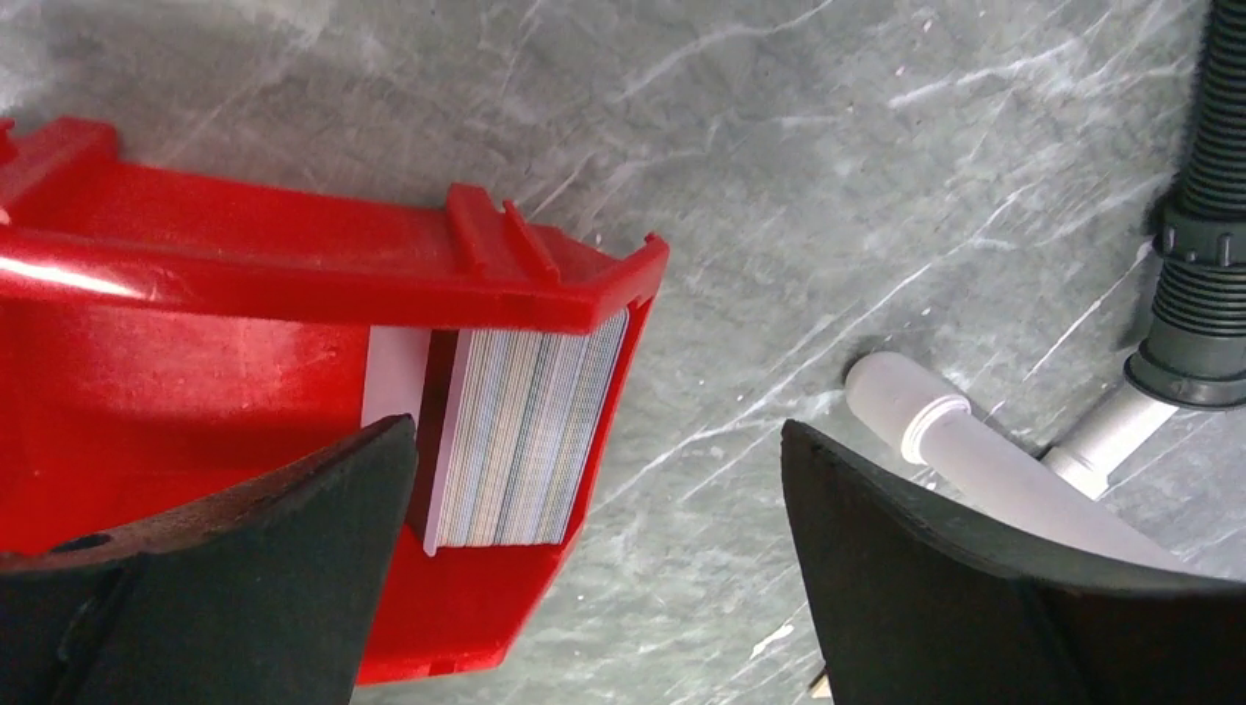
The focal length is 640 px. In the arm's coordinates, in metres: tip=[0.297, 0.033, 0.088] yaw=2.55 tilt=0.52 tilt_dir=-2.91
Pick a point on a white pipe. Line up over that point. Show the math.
White pipe: at (1123, 422)
Going straight down, the gripper lands at: (564, 377)
Gap right in the picture ~ 0.335 m
Gap up in the picture ~ -0.119 m
Picture right, in the arm's axes = (cos(yaw), sin(yaw)) = (cos(2.55), sin(2.55)) = (-0.830, 0.558)
Picture up, in the arm's axes = (-sin(yaw), cos(yaw)) = (-0.558, -0.830)
Move = gap right * picture right + gap up * picture up = 0.335 * (-0.830, 0.558) + (-0.119) * (-0.558, -0.830) = (-0.212, 0.286) m
Target = tip + move = (0.297, 0.033) + (-0.212, 0.286) = (0.085, 0.319) m
Distance to move = sqrt((-0.212)**2 + 0.286**2) = 0.356 m
Lined up before the move (within 0.02 m)? 0.356 >= 0.02, so no
